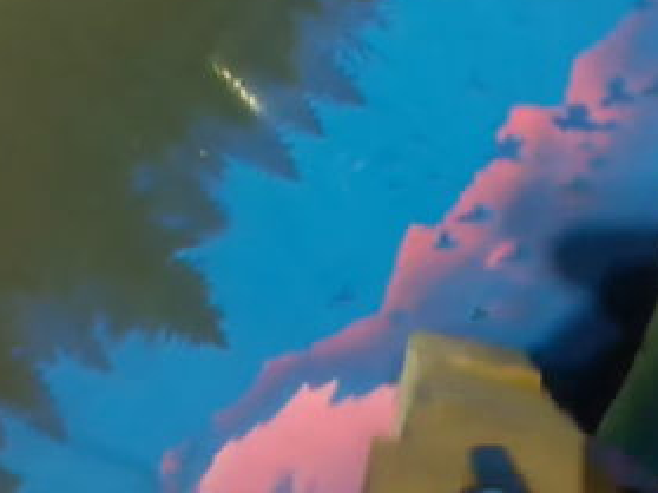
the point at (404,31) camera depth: 0.51 metres
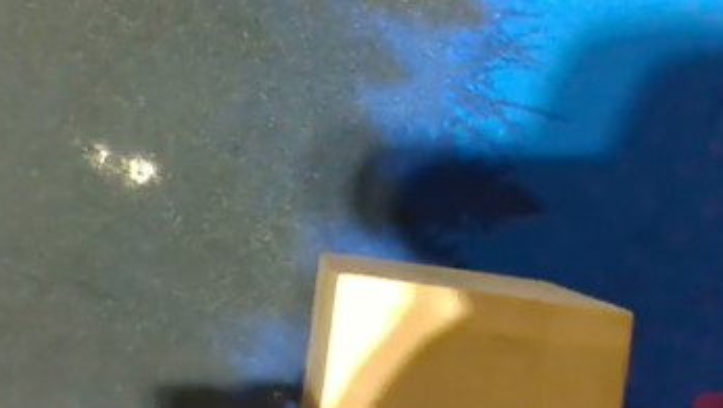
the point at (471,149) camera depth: 0.25 metres
